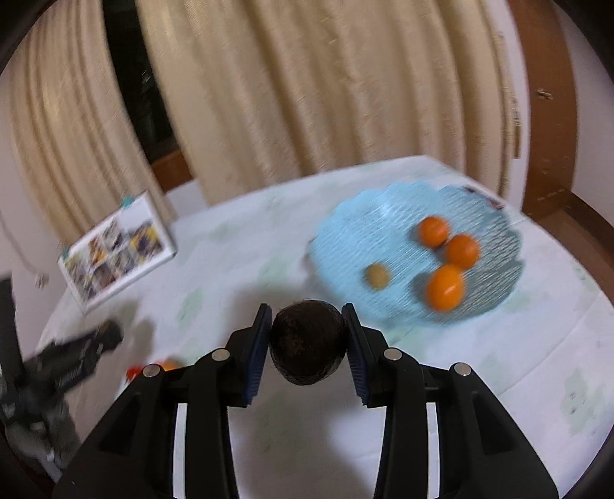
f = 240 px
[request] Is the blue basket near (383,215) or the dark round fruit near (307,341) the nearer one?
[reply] The dark round fruit.
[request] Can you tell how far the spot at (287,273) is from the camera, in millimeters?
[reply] About 296 mm.
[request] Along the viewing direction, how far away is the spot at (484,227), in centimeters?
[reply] About 21.1 cm.
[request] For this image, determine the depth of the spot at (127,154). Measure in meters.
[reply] About 0.535 m.
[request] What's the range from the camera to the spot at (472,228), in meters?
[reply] About 0.226 m.
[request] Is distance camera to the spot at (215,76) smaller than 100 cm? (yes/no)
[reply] Yes.
